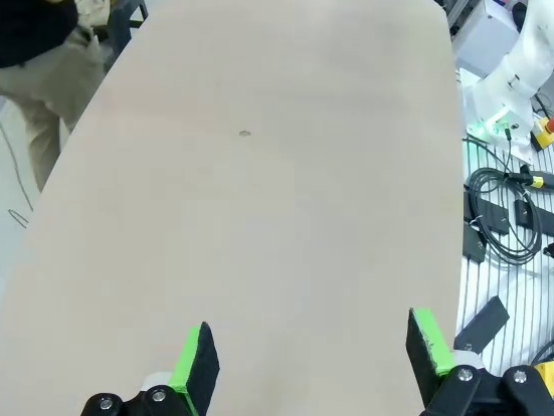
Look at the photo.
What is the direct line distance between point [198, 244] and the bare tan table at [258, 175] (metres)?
0.123 metres
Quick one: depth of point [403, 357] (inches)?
16.7 inches
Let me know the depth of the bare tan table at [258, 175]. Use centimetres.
48.4 centimetres
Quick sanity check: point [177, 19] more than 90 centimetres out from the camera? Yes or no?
No
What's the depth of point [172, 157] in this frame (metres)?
0.473 metres
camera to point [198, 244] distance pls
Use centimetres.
43.5 centimetres
